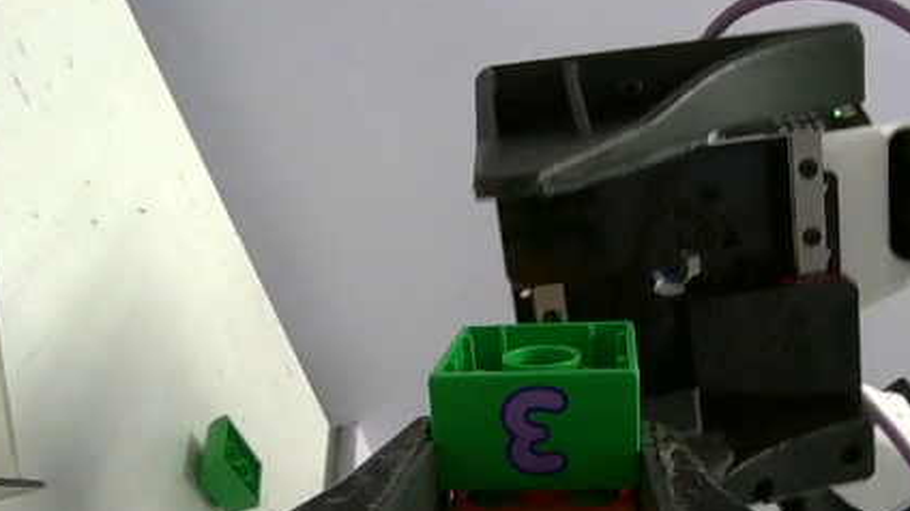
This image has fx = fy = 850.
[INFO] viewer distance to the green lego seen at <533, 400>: 12.5 cm
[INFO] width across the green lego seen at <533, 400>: 3.1 cm
